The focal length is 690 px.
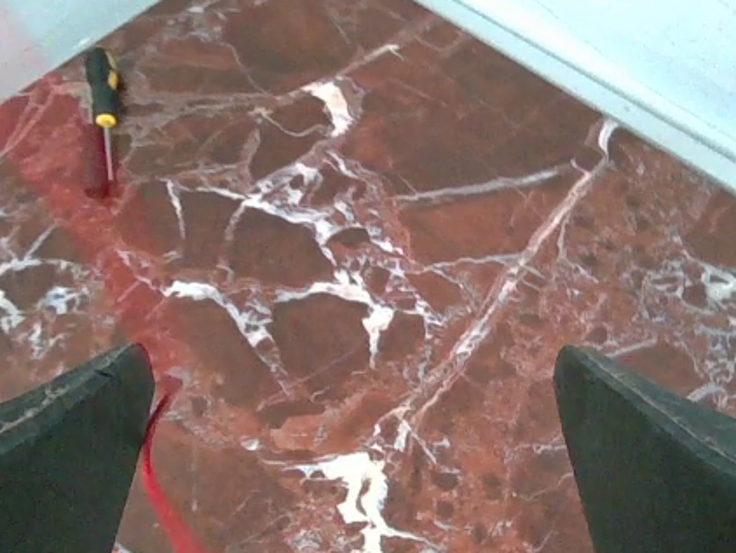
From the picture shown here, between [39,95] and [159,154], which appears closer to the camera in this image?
[159,154]

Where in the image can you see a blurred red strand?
(185, 539)

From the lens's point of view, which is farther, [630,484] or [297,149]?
[297,149]

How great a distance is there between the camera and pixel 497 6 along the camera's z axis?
0.548 m

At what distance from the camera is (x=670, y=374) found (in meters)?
0.379

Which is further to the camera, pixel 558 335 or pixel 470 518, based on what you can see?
pixel 558 335

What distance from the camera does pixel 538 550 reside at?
0.344 meters

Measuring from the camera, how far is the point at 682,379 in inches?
14.81

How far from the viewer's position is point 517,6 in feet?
1.746

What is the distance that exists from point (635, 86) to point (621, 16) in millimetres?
53

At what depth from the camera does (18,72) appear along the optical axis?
2.045 feet

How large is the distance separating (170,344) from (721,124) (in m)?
0.388

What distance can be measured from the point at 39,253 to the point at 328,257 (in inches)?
8.78

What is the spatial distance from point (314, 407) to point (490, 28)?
0.334 m

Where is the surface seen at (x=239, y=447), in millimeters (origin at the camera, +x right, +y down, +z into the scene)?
(-75, 100, 400)

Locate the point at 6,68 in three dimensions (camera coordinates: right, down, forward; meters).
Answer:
(-0.339, -0.194, 0.629)

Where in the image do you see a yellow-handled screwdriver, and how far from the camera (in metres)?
[103,89], 0.559 metres

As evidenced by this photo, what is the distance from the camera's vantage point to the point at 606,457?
0.314 ft

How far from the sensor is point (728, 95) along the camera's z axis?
1.402 feet
